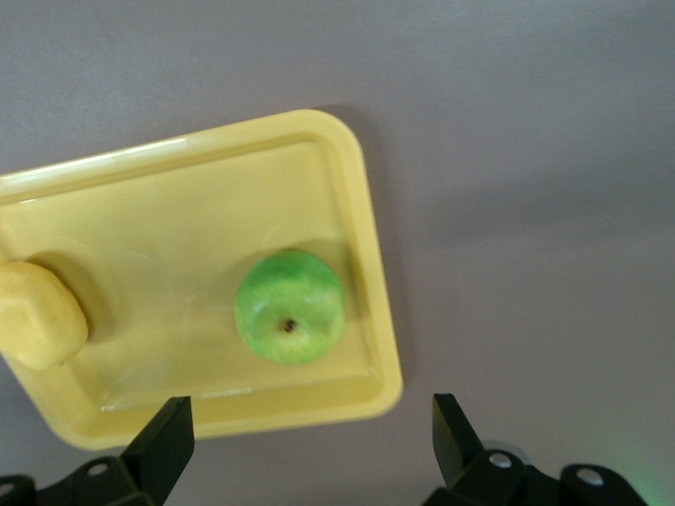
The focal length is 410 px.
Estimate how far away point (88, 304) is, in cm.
35.0
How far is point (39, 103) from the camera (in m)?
0.29
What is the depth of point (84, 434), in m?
0.39
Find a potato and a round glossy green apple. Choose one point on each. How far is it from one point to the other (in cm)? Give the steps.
Potato: at (43, 322), depth ~ 30.7 cm
Round glossy green apple: at (289, 299), depth ~ 26.8 cm
Offset in the image plane ~ 19.3 cm
Depth offset = 30.7 - 26.8 = 3.9 cm
Total distance = sqrt(offset in the image plane**2 + depth offset**2) = sqrt(19.3**2 + 3.9**2) = 19.7 cm
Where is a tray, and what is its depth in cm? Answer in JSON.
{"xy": [153, 231], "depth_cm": 32.1}
